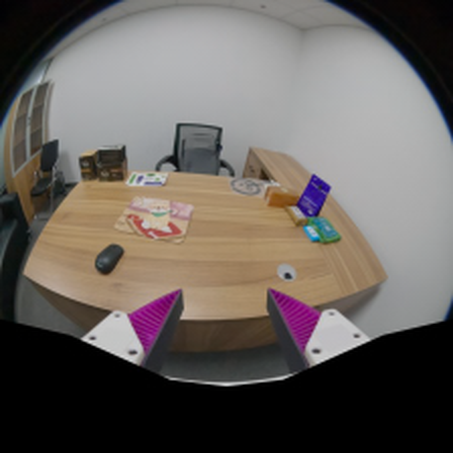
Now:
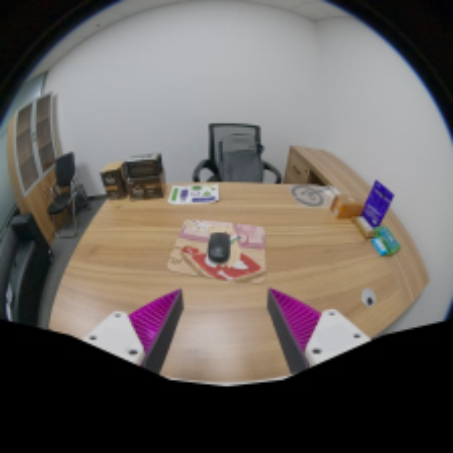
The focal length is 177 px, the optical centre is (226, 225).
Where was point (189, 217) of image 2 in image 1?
[138, 194]
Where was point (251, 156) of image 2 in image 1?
[210, 154]
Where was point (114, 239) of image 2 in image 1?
[81, 208]
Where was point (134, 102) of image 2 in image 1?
[117, 98]
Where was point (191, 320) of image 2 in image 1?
[121, 262]
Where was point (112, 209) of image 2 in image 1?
[83, 187]
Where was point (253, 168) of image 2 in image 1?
[210, 165]
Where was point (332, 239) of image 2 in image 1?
[256, 220]
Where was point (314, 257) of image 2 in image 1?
[232, 231]
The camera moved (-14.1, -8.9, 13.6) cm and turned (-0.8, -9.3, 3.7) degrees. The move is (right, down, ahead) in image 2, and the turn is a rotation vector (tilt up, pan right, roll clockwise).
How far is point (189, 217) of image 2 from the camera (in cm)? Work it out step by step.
Match in image 1: (138, 194)
Lens distortion: too large to triangulate
Estimated depth ~ 59.5 cm
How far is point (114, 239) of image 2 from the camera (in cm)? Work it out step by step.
Match in image 1: (81, 208)
Lens distortion: too large to triangulate
Estimated depth ~ 49.7 cm
